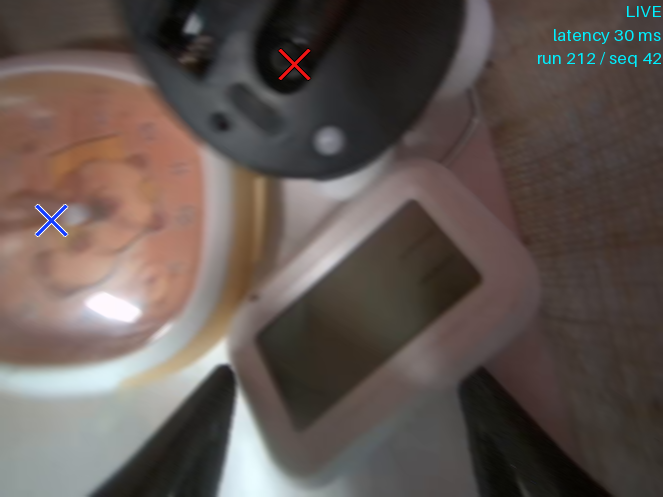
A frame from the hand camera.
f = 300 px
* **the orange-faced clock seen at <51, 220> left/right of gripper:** left
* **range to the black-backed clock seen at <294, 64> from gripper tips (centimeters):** 8.8
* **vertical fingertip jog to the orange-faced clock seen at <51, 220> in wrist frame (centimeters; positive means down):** -4.7
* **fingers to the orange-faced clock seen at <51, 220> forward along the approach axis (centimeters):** 1.8
